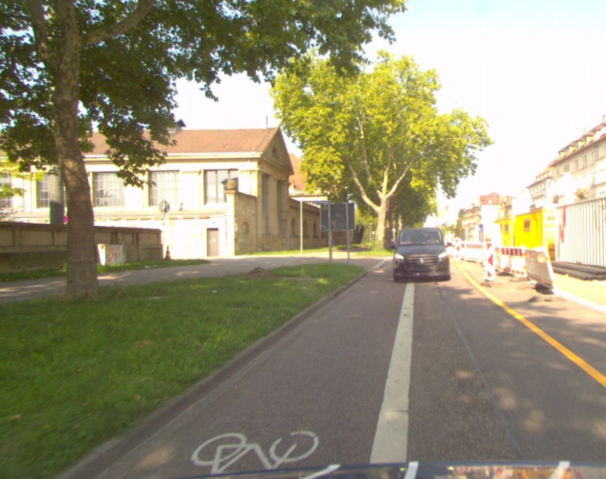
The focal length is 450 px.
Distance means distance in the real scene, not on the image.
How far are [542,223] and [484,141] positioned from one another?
22219mm

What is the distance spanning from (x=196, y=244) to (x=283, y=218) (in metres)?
12.3

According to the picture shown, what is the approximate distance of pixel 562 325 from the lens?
695 centimetres

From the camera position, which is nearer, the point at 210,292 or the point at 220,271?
the point at 210,292

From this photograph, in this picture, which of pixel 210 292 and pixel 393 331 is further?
pixel 210 292

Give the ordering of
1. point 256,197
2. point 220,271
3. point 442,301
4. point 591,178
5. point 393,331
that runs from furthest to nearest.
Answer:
point 591,178, point 256,197, point 220,271, point 442,301, point 393,331

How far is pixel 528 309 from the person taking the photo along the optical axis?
870 cm

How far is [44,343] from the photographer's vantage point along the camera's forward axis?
6.98 metres

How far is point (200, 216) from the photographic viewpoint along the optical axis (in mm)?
33939

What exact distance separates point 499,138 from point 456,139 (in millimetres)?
4222

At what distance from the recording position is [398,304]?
10685 millimetres

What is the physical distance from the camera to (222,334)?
7507 millimetres

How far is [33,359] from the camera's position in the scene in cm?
601

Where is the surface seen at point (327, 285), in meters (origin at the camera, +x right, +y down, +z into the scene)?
(0.91, 1.40, 13.95)

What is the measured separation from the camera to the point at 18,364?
602cm

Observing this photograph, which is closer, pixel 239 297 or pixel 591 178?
pixel 239 297

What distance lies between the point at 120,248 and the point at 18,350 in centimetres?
1447

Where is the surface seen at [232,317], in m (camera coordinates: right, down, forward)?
(-1.14, 1.42, 8.70)

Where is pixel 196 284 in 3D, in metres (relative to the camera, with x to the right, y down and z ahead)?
(-2.92, 1.34, 14.60)

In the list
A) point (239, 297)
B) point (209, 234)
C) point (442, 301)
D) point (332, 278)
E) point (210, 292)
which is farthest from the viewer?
point (209, 234)

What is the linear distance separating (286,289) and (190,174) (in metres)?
27.6

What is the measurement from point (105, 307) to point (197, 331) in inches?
125

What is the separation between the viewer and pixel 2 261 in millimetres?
16203
